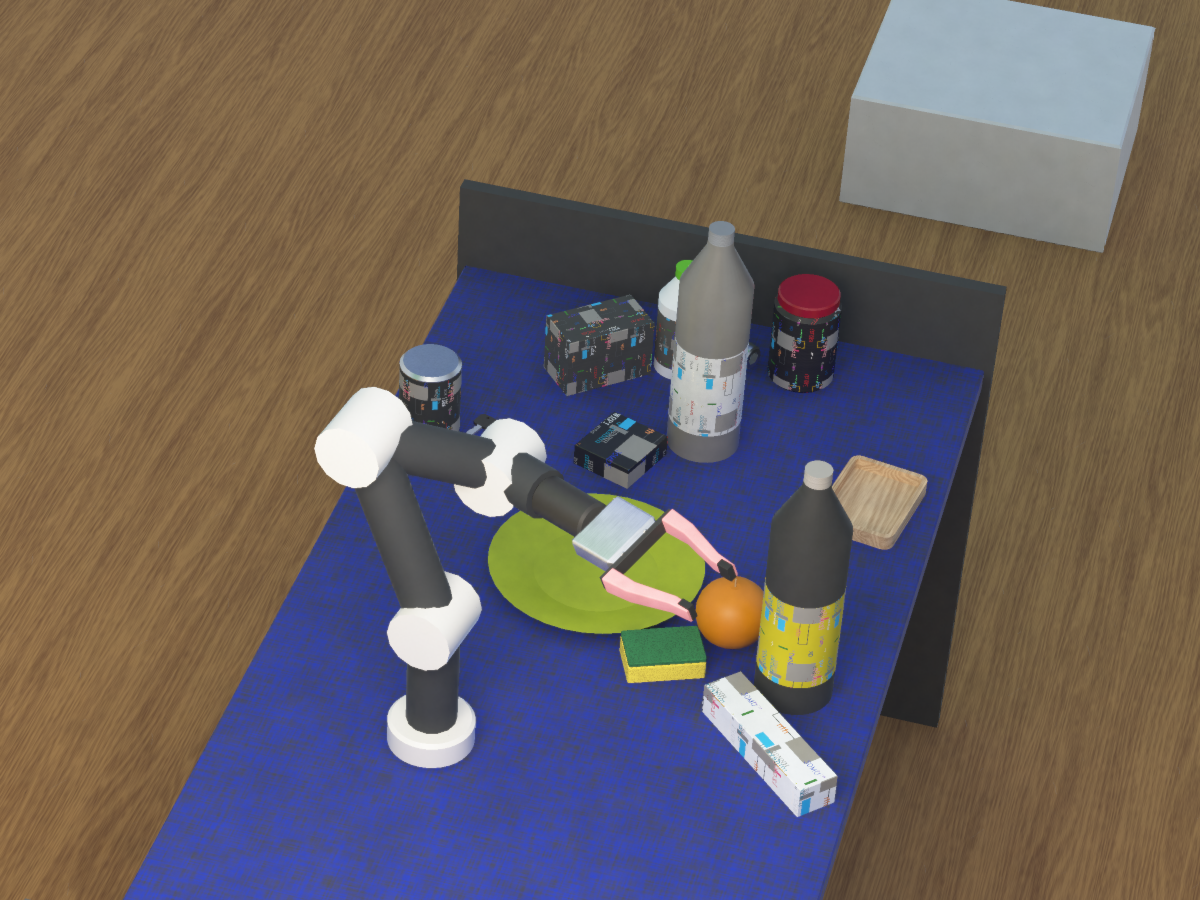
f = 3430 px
The scene depth at the bottle at column 804, row 596 is 3.67 m.
Straight-line distance, the box at column 620, row 450 to the bottle at column 804, row 596: 0.48 m.
Relative to the camera, the surface at column 36, row 766 sits at a depth of 4.51 m.
When the surface at column 512, row 439 and the jar at column 804, row 333 are compared by camera distance, the farther is the jar at column 804, row 333.
The depth of the surface at column 32, row 35 is 5.94 m.
